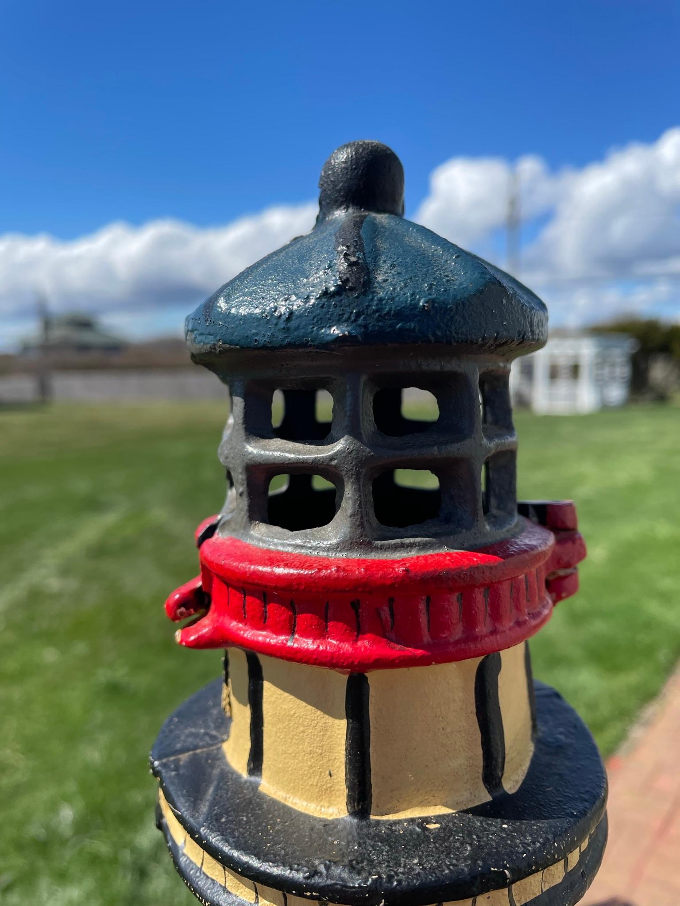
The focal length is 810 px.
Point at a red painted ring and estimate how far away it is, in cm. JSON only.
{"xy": [370, 601], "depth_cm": 22.0}
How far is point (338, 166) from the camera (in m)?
0.25
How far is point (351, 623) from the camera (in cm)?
22.1
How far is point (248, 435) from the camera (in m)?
0.24
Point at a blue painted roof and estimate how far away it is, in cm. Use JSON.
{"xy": [368, 293], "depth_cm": 21.3}
